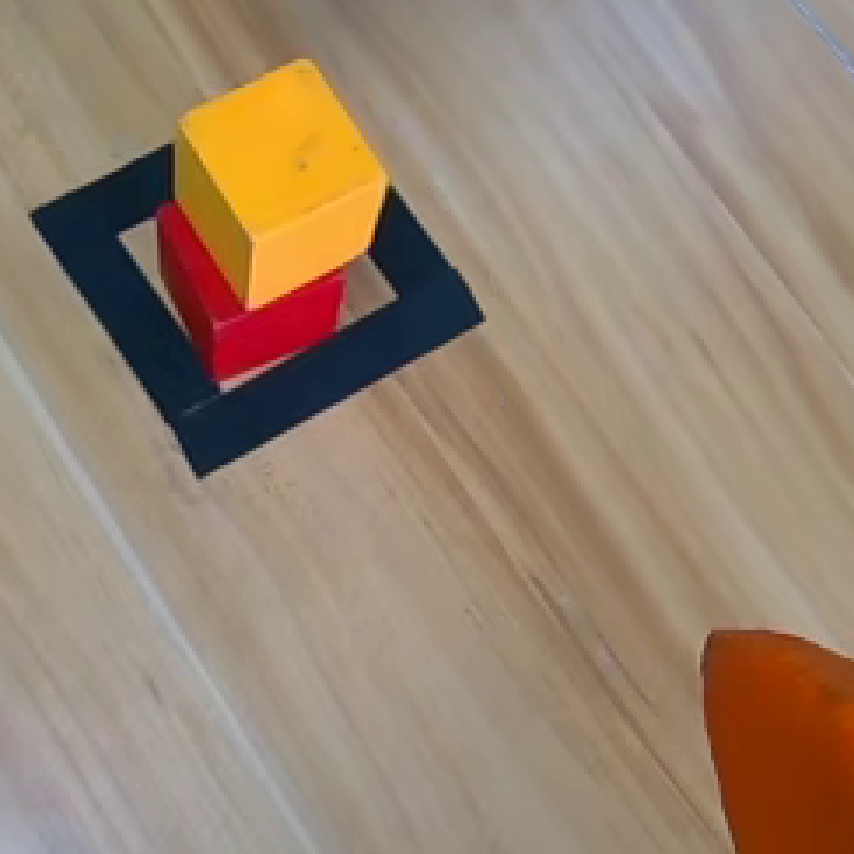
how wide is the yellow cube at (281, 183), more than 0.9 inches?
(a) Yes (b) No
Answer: a
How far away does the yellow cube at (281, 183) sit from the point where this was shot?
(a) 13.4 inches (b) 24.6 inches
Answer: a
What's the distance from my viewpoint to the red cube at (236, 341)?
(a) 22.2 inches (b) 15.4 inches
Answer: b
